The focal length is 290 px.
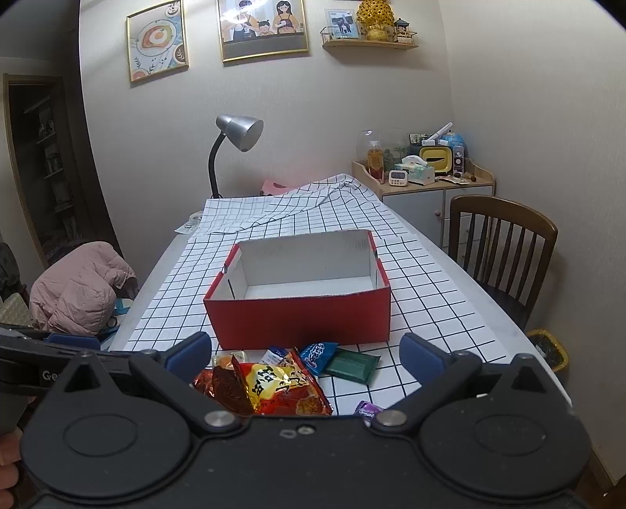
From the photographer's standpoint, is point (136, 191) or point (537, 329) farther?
point (136, 191)

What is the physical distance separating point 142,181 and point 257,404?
1.33m

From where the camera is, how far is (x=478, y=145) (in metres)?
1.17

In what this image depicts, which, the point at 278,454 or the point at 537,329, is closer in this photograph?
the point at 278,454

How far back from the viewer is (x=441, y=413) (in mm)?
55

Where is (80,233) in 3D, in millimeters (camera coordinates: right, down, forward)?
(-2491, -368, 2456)

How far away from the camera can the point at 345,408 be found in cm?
35.5

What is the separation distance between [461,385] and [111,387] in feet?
0.31

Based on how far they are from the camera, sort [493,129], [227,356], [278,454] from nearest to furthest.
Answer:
[278,454] → [227,356] → [493,129]

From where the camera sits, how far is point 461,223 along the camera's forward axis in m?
1.08

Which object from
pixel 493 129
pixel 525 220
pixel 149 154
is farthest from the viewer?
pixel 149 154

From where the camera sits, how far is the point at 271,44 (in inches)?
40.13

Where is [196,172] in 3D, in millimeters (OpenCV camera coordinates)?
(-522, -447, 1251)

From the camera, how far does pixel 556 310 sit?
0.84 meters

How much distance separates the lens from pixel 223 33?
3.128 feet

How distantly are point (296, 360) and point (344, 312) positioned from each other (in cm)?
10.4

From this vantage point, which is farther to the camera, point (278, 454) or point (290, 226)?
point (290, 226)

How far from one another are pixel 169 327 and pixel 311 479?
0.59 meters

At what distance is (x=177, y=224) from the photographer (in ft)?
4.41

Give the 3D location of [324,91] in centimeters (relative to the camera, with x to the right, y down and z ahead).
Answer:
(7.6, -80.8, 116.9)

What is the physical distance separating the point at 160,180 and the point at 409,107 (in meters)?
1.28

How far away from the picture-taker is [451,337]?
433 millimetres

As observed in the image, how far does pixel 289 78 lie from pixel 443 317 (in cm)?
118.8
